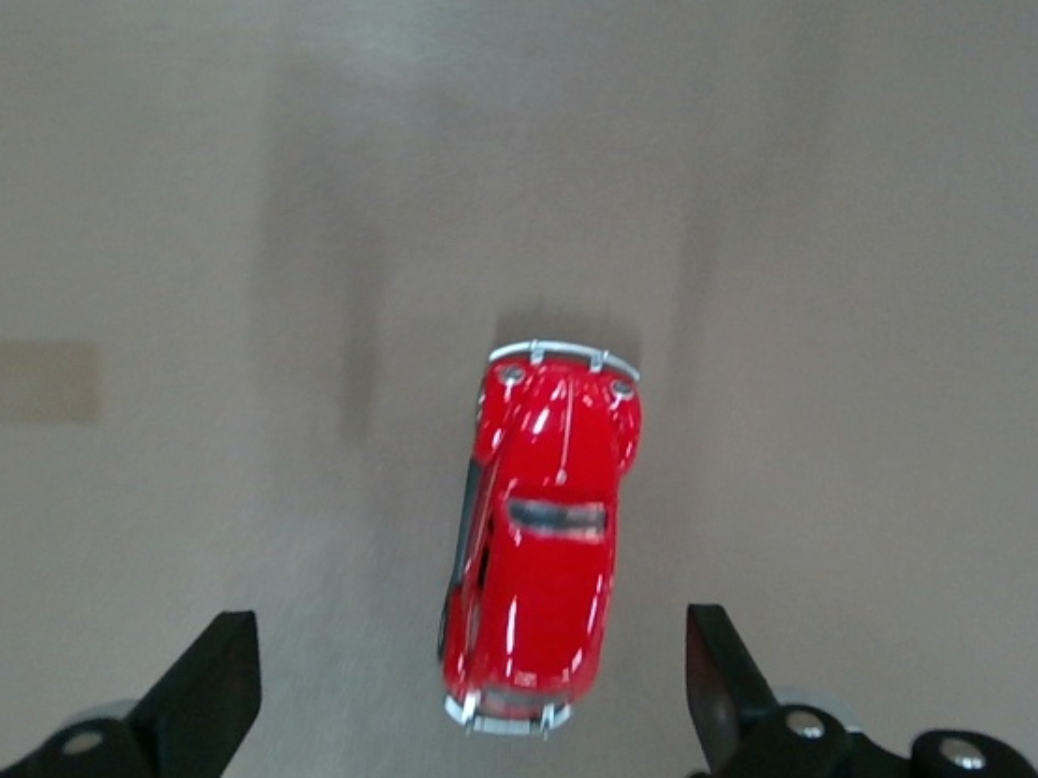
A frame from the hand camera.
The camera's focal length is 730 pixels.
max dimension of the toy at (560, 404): 116 mm
